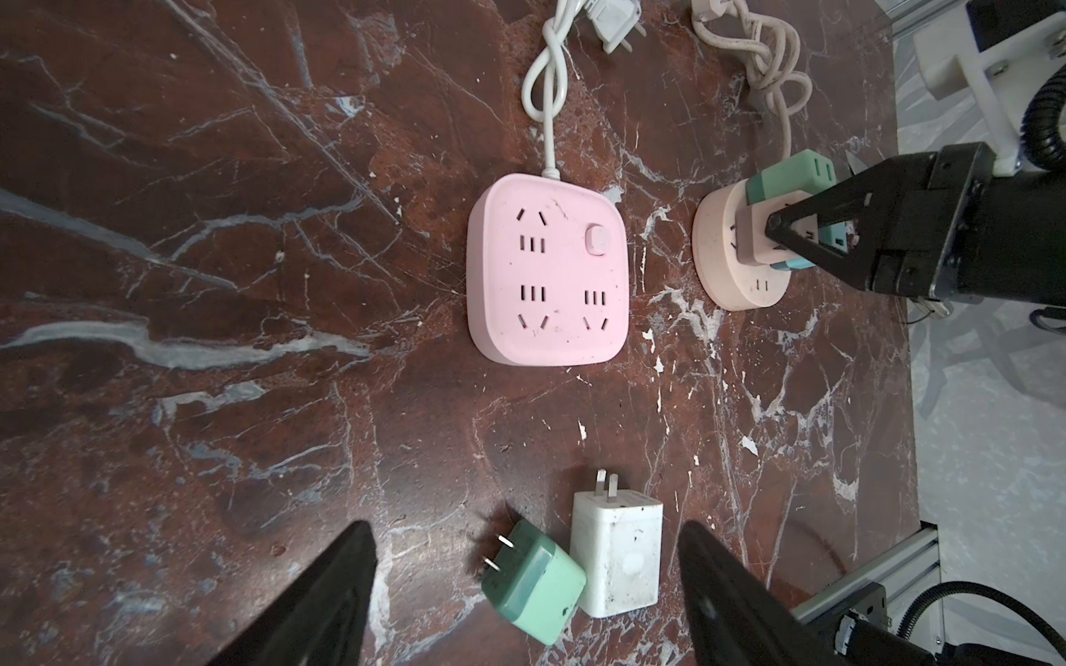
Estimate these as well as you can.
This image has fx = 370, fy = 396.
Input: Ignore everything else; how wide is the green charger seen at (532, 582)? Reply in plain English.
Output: Measured across, the green charger seen at (532, 582) comes to 52 mm.
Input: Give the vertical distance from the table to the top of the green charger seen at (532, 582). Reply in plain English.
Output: Measured up from the table, the highest point of the green charger seen at (532, 582) is at 27 mm.
